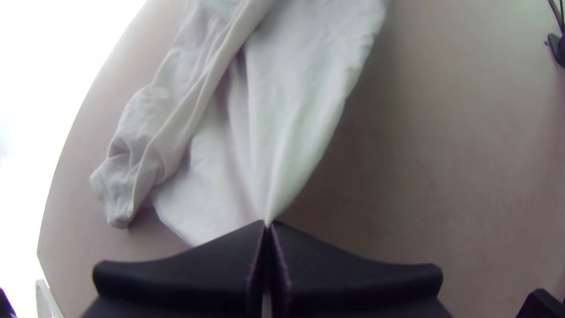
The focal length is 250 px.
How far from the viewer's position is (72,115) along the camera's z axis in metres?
0.408

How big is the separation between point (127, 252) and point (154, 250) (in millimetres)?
48

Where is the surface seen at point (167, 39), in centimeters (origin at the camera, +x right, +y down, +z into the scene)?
(-17.3, -18.5, 32.7)

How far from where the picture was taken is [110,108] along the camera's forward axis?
331 mm

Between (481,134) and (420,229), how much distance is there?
0.087 m

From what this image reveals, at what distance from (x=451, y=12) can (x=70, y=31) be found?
2.416ft

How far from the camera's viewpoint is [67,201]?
31.3cm

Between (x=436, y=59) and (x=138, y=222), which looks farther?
(x=138, y=222)

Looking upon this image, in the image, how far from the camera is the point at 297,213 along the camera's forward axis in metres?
0.180

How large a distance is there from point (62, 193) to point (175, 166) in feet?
1.063

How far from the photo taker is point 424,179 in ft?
0.509

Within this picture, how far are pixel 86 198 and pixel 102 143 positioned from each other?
0.087 m

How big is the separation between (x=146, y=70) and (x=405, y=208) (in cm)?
36.5

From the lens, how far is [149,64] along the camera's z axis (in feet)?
1.061

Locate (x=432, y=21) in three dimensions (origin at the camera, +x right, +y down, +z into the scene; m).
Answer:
(0.148, -0.132, 0.187)

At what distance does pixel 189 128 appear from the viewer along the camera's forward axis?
218 millimetres

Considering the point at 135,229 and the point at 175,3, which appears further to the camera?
the point at 175,3

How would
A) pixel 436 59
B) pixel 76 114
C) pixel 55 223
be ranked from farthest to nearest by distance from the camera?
pixel 76 114, pixel 55 223, pixel 436 59

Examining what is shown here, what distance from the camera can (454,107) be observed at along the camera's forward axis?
0.160 metres

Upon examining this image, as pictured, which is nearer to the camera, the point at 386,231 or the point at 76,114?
the point at 386,231

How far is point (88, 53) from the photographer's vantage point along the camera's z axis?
456mm

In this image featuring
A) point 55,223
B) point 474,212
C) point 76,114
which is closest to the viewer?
point 474,212

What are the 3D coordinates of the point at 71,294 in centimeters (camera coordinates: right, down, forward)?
(-32.6, 21.4, 24.7)
